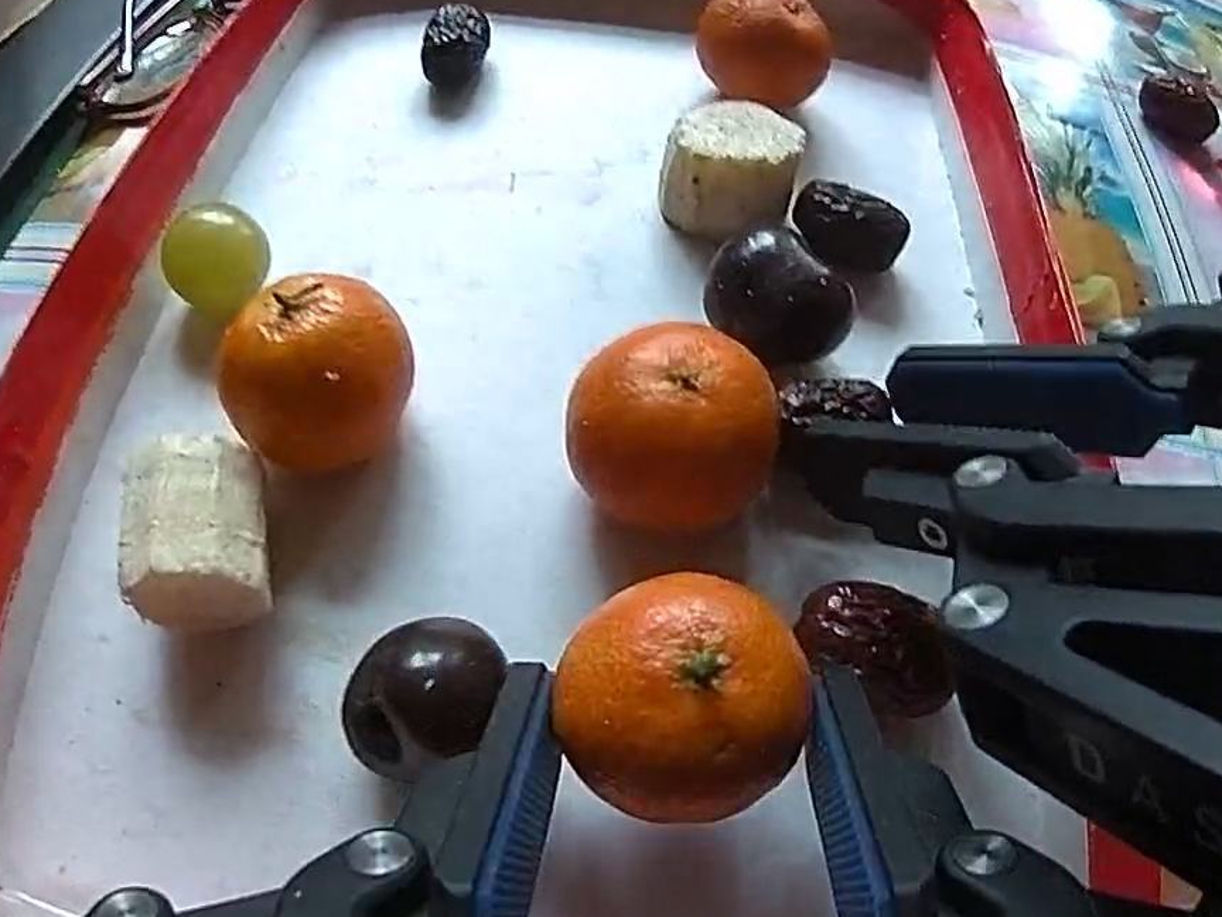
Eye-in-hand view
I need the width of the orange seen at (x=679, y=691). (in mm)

about 33 mm

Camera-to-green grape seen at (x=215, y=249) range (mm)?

about 157 mm

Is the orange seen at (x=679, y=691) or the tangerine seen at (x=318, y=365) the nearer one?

the orange

